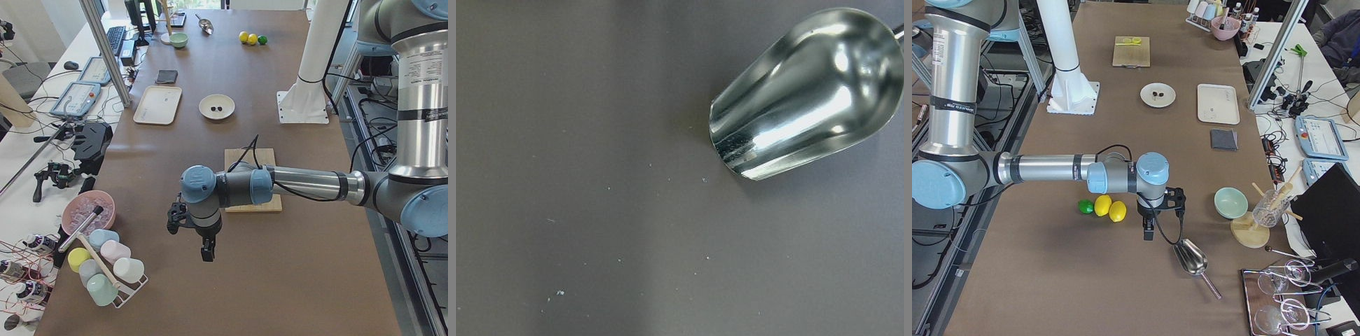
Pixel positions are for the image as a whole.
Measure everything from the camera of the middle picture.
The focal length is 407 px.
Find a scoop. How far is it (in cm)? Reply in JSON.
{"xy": [811, 88], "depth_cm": 30.3}
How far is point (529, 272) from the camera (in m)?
0.319
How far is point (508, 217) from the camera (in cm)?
31.7
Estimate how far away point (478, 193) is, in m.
0.316
